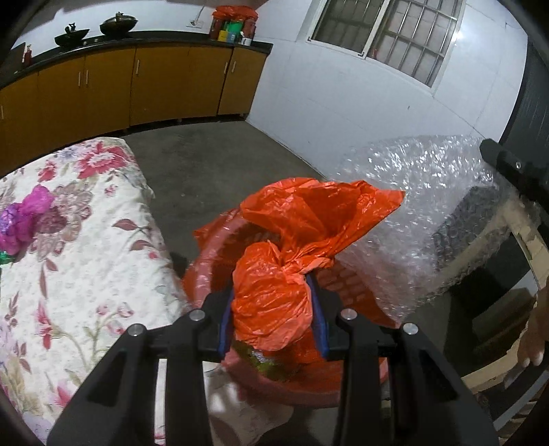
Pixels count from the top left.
Pixel (137, 125) appears at a camera distance of one hundred thirty-three centimetres.
From the viewpoint of this photo, pixel (149, 366) is five centimetres away.
The z-distance from the camera to pixel (335, 235) is twelve centimetres.
The nearer to the camera, of pixel (337, 344) and pixel (256, 90), is pixel (337, 344).
Comparing how far pixel (287, 324) and pixel (278, 137) are from the camera, the nearer is pixel (287, 324).
